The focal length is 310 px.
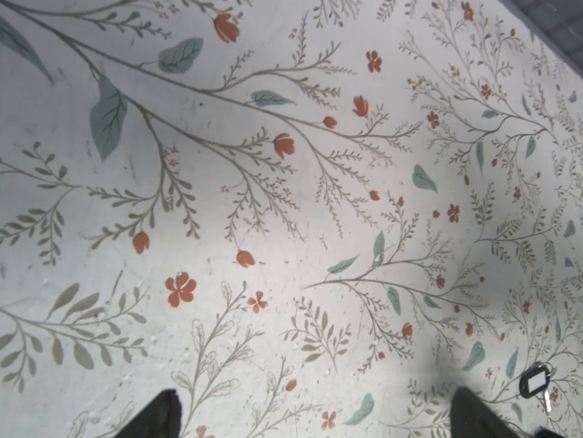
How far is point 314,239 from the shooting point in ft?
0.702

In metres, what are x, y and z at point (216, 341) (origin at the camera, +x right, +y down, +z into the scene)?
(-0.043, 0.067, 0.182)

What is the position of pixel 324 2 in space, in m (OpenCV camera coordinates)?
(0.025, -0.150, 0.234)

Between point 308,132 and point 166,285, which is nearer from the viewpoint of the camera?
point 166,285

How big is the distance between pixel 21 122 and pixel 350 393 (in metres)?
0.238

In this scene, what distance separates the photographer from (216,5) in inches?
7.86

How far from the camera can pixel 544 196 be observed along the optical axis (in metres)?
0.343

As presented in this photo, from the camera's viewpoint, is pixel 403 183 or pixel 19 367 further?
pixel 403 183

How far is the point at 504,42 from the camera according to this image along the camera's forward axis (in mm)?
331

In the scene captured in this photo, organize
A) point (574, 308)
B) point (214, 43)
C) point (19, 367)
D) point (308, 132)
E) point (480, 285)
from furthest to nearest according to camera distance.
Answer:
point (574, 308)
point (480, 285)
point (308, 132)
point (214, 43)
point (19, 367)

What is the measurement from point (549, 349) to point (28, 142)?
0.478m

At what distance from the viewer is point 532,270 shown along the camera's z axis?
322mm

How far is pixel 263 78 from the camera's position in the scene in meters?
0.209

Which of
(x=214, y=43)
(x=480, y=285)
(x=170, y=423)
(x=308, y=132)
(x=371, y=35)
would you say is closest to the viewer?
(x=170, y=423)

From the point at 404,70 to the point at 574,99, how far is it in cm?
30.9

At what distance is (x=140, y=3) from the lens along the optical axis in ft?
0.597

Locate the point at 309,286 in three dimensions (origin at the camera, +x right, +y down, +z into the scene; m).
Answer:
(0.013, 0.043, 0.209)

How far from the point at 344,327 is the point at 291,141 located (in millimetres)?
127

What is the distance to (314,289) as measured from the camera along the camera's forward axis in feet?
0.692

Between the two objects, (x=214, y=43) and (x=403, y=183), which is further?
(x=403, y=183)

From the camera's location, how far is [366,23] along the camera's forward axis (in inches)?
9.84

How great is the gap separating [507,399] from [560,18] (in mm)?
441

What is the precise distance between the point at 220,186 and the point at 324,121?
8.9cm
